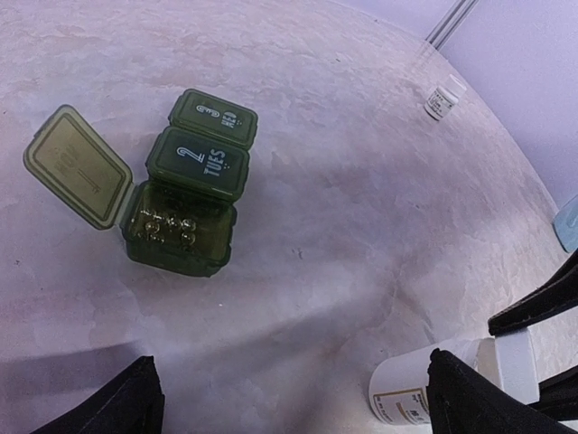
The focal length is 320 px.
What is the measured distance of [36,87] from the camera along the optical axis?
0.134 meters

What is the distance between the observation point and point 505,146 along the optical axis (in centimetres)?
42.3

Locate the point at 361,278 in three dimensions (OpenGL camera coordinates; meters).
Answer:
(0.037, -0.031, -0.160)

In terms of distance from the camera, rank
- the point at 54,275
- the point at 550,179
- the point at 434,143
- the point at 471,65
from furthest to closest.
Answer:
the point at 471,65, the point at 550,179, the point at 434,143, the point at 54,275

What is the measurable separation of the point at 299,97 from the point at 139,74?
115mm

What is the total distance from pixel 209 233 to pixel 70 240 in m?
0.059

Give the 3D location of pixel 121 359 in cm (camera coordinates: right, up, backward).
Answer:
(-6.0, -5.0, -9.5)

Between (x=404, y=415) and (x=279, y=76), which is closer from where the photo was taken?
(x=404, y=415)

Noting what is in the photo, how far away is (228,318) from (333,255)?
0.211 ft

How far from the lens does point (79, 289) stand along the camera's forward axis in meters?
0.100

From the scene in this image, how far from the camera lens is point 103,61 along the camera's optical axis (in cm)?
16.6

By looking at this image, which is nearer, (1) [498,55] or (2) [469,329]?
(2) [469,329]

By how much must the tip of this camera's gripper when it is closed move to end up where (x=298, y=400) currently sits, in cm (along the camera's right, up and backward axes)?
(0.2, -2.2, -1.9)

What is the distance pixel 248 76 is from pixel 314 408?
0.691 ft

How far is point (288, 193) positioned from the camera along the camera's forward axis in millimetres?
170

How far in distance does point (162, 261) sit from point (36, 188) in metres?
0.071

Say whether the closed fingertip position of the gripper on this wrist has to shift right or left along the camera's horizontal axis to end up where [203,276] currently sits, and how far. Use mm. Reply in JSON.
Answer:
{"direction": "left", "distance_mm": 35}

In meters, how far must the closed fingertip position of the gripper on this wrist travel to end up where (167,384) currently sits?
0.046

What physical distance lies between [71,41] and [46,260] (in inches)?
6.54

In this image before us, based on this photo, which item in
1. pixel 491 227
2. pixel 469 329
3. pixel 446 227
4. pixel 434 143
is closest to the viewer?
pixel 469 329

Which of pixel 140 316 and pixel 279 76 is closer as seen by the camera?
pixel 140 316

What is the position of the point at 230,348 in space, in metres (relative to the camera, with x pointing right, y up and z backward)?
(-0.023, -0.050, -0.115)

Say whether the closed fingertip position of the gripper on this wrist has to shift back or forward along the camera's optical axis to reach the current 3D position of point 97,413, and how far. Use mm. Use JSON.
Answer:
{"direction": "back", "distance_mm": 36}

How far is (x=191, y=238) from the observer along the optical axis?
0.421 ft

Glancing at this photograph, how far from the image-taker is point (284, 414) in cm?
10.8

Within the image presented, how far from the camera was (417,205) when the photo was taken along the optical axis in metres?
0.216

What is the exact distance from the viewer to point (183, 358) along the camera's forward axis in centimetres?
10.5
